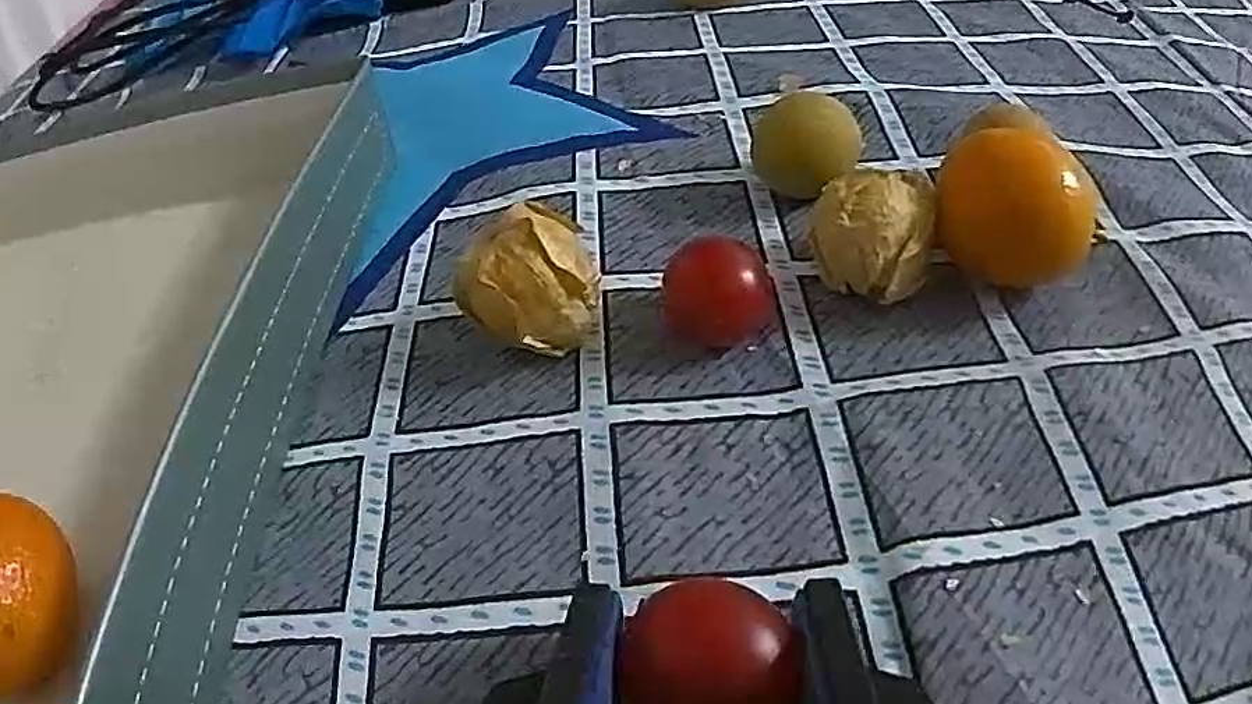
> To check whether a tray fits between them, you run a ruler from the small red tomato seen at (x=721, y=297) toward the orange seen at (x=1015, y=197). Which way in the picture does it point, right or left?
Right
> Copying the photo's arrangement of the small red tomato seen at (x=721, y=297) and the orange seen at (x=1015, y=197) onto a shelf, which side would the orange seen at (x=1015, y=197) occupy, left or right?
Right
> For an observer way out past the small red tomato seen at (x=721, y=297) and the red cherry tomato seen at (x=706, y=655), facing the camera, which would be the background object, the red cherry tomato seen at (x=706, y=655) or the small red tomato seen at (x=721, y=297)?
The red cherry tomato
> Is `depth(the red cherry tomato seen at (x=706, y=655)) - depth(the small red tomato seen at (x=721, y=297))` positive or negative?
Negative
